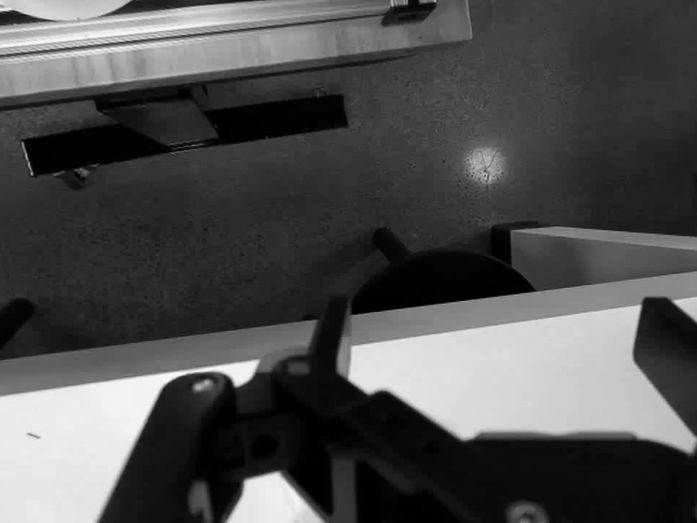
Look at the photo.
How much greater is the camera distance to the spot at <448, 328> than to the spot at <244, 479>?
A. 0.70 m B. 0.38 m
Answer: B. 0.38 m
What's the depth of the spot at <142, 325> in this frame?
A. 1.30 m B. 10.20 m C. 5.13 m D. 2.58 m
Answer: A. 1.30 m
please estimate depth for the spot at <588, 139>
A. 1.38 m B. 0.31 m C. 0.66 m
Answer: A. 1.38 m
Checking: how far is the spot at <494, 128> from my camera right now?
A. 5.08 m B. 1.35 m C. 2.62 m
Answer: B. 1.35 m
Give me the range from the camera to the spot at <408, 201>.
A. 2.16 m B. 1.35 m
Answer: B. 1.35 m
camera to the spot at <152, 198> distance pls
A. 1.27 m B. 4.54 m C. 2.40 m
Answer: A. 1.27 m
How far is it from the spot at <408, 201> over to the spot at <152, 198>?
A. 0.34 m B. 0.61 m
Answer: B. 0.61 m
